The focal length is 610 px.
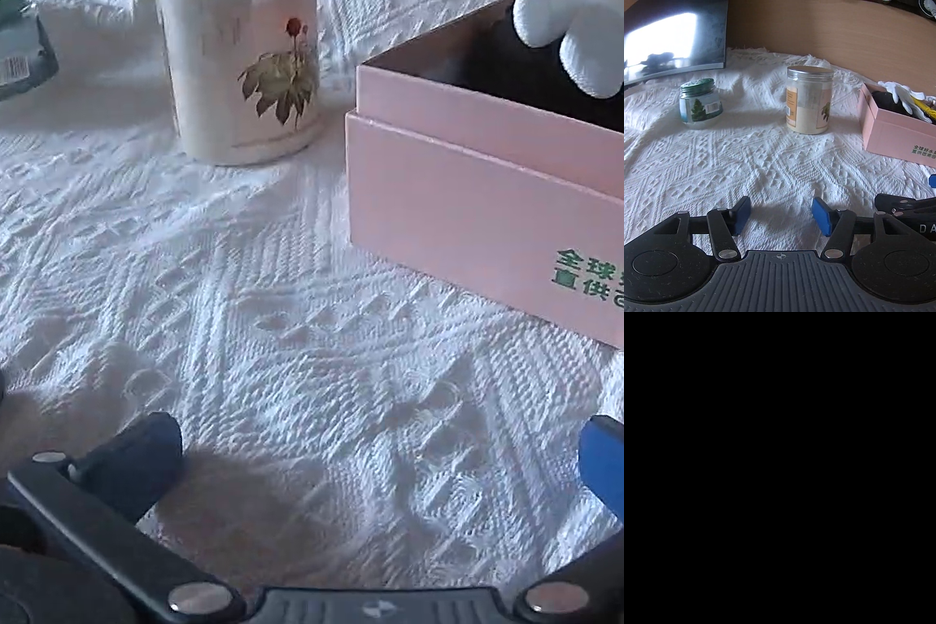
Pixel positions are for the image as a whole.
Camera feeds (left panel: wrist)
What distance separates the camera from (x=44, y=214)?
0.251 metres

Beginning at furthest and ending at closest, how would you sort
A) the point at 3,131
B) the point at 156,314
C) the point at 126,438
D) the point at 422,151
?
the point at 3,131 → the point at 156,314 → the point at 422,151 → the point at 126,438

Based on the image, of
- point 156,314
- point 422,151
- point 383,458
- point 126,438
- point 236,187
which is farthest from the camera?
point 236,187

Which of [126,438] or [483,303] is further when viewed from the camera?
[483,303]

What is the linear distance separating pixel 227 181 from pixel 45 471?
19.3 centimetres

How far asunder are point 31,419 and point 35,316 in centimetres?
4.8

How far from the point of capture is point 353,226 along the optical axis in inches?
8.21

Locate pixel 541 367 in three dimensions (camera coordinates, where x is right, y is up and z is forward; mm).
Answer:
(66, -17, 167)

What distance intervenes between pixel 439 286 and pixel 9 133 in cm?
28.3

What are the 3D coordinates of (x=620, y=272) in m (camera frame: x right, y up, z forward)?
(0.085, 0.010, 0.153)

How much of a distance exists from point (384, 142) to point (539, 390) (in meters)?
0.087

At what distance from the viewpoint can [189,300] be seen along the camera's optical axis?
20.1 centimetres

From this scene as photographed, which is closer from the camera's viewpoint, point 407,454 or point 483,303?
point 407,454

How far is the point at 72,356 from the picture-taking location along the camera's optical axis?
18.4cm

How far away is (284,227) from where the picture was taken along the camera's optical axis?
0.230 meters

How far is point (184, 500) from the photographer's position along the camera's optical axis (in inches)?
5.68

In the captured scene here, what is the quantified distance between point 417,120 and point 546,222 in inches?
1.89

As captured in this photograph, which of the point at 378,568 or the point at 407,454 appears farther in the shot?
the point at 407,454

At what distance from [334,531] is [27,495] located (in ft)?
0.254

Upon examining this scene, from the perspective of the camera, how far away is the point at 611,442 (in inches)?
4.37

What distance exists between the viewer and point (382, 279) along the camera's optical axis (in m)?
0.204

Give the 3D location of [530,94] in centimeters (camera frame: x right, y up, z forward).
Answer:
(7.8, 7.9, 19.9)

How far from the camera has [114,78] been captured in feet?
1.230
